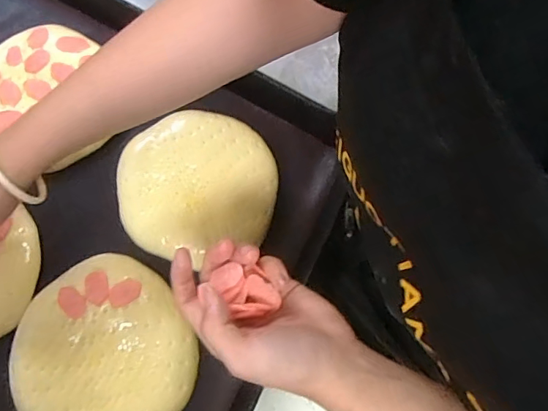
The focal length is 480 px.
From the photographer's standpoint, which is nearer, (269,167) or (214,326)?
(214,326)

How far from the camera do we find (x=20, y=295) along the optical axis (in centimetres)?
43.4

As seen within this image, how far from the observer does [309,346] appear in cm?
30.9

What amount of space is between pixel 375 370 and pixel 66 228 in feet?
1.014

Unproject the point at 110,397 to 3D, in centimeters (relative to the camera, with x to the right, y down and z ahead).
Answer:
(-13.7, 15.7, 41.7)

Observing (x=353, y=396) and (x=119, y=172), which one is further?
(x=119, y=172)

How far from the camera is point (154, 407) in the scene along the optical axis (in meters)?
0.422

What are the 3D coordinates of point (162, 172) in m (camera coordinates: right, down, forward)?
(-0.109, -0.032, 0.460)

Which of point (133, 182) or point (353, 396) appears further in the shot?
point (133, 182)

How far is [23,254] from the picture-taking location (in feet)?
1.439

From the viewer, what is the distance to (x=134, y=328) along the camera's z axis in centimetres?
43.0

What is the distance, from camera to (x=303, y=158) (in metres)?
0.495

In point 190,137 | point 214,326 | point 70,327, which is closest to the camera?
point 214,326

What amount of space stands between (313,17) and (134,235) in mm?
259

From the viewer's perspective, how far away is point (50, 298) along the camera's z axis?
42.0cm

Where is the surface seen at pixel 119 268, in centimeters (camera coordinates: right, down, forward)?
(-14.3, 5.6, 44.6)

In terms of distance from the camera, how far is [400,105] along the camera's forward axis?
233 mm

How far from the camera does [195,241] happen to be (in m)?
0.459

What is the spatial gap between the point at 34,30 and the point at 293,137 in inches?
11.42

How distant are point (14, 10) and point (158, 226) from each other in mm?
287

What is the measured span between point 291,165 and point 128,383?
9.71 inches

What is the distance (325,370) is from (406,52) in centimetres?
18.8

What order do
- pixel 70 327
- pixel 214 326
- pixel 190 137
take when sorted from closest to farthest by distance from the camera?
pixel 214 326, pixel 70 327, pixel 190 137
